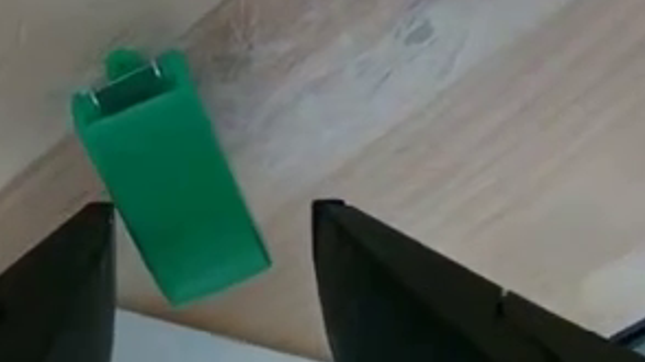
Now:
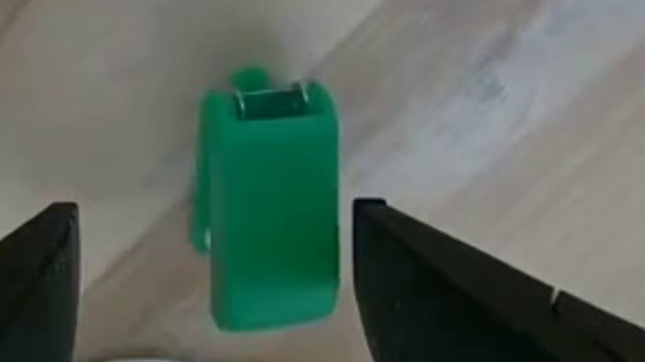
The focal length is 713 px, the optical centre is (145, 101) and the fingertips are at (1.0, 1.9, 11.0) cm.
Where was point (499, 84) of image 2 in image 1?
[430, 26]
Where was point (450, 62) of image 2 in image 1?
out of view
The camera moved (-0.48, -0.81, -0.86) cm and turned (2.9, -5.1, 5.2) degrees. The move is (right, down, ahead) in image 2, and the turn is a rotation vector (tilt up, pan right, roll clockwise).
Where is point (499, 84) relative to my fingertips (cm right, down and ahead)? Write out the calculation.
Match in image 1: (430, 26)
Lens distortion: small
Without the rotation = (430, 26) rotated by (-2.9, 5.1, -5.2) degrees = (498, 31)
Disparity in y = 31 − 84 = -53 px
Pixels from centre = 31 − 101 = -70 px
Depth = (focal length × move down − pixels from centre × move ahead) ÷ disparity = (713 × (-0.81) − (-70) × (-0.86)) ÷ (-53) = (-577.53 − 60.2) ÷ (-53) = -637.73 ÷ (-53) = 12.0 cm
Right of the camera = (x − centre x) × depth ÷ focal length = (499 − 145) × 12.0 ÷ 713 = 6.0 cm
Down from the camera = (y − centre y) × depth ÷ focal length = (84 − 101) × 12.0 ÷ 713 = -0.3 cm
Offset = (right, down, depth) − fingertips = (6.0, -0.3, 12.0) − (1.0, 1.9, 11.0) = (5.0, -2.2, 1.0) cm
Between the fingers? no
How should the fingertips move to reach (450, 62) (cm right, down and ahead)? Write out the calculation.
Match in image 1: out of view, so can't triangulate
Estimated depth ≈ 11.6 cm
Right of the camera = (x − centre x) × depth ÷ focal length = (450 − 145) × 11.6 ÷ 713 = 5.0 cm
Down from the camera = (y − centre y) × depth ÷ focal length = (62 − 101) × 11.6 ÷ 713 = -0.6 cm
Offset = (right, down, depth) − fingertips = (5.0, -0.6, 11.6) − (1.0, 1.9, 11.0) = (4.0, -2.5, 0.6) cm
Between the fingers? no
